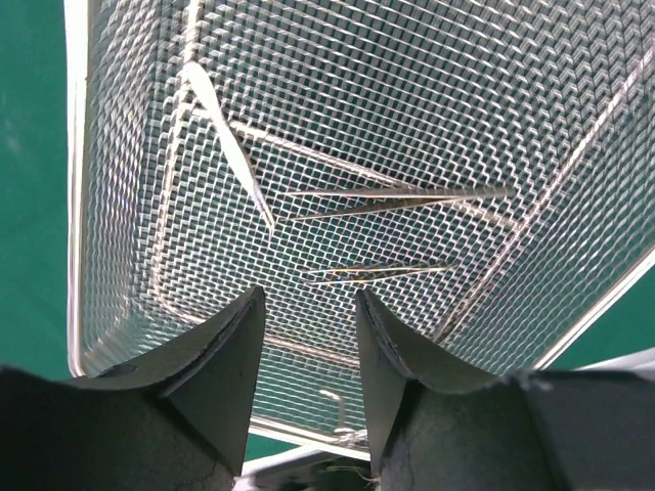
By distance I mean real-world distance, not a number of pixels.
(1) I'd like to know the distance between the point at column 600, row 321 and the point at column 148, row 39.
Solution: Approximately 33.2 centimetres.
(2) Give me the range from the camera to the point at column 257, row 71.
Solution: Approximately 19.9 centimetres.
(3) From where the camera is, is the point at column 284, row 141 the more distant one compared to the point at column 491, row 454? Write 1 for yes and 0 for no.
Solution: 1
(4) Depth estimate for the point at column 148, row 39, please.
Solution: Approximately 17.9 centimetres.
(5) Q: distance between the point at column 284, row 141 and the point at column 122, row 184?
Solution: Approximately 8.7 centimetres.
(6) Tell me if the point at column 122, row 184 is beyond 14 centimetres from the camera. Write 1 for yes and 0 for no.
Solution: 1
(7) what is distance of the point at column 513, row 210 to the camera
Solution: Approximately 23.5 centimetres.
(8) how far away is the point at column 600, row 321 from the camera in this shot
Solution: Approximately 28.7 centimetres.
